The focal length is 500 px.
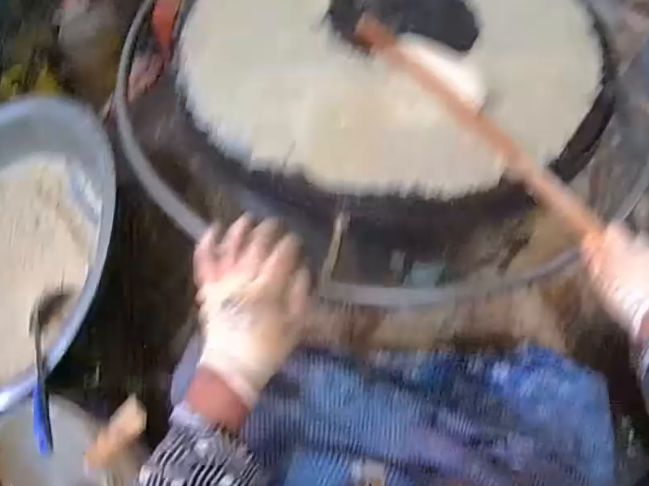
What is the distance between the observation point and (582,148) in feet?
1.815

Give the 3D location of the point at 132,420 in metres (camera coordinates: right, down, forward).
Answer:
(-0.190, 0.160, 0.429)

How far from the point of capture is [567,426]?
1.730 ft

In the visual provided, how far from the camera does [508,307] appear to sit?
1.006 m

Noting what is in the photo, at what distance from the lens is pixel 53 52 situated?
3.582 feet

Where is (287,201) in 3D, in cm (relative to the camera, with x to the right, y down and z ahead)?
(-4.2, -4.6, 55.9)

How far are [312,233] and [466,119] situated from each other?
8.59 inches

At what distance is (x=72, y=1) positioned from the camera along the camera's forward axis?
1042mm

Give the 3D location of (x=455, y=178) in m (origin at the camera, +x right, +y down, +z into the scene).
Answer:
(0.141, -0.072, 0.530)

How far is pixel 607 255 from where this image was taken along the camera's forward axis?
1.484 ft

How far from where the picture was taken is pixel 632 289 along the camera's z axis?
421 mm

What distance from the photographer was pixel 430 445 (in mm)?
506

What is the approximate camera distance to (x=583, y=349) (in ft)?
3.112
